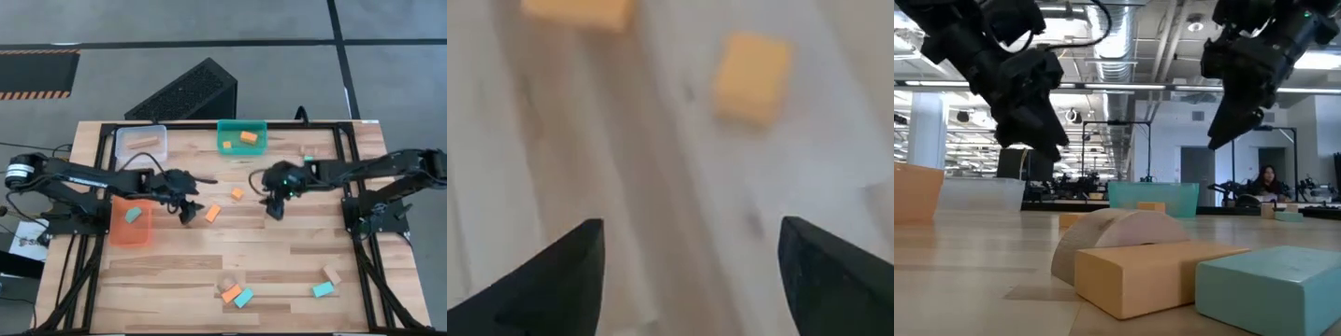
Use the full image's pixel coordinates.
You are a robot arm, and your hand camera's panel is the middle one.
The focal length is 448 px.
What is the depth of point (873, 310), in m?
0.067
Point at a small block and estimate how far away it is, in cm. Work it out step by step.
Pixel: (753, 77)
Edges: (742, 121), (762, 34)
Apparent size = sqrt((762 - 742)^2 + (121 - 34)^2) = 89 px
Physical size: about 4.1 cm
Depth = focal length * physical size / apparent size = 448 * 4.1 / 89 = 20.6 cm
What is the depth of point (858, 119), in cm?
21.6
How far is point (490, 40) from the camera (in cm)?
26.4
